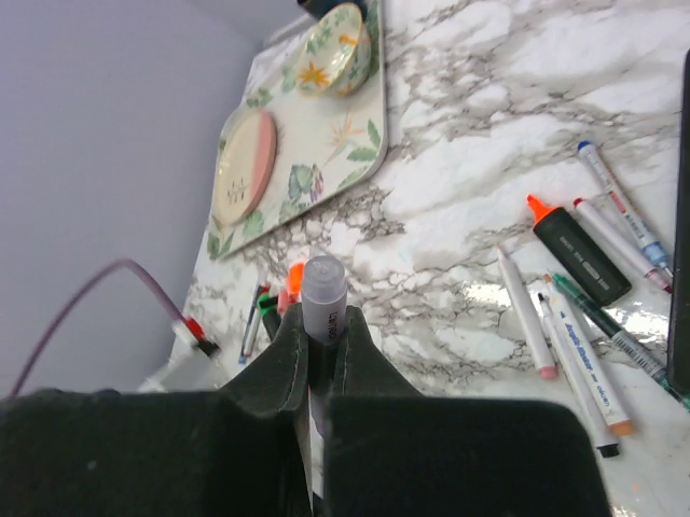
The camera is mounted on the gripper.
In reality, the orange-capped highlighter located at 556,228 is 24 mm wide.
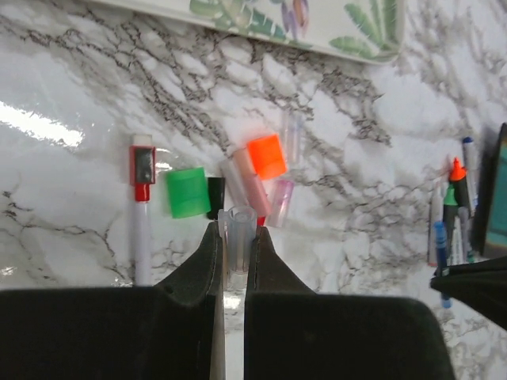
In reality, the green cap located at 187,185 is 25 mm wide.
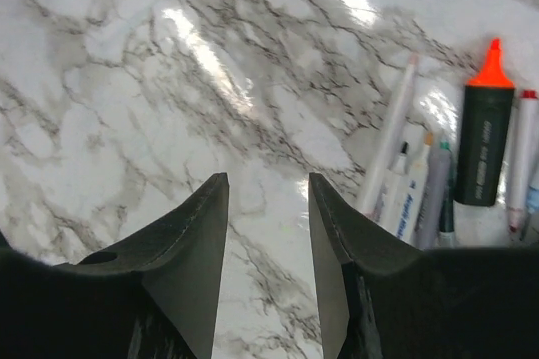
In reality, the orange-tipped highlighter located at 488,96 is 25 mm wide.
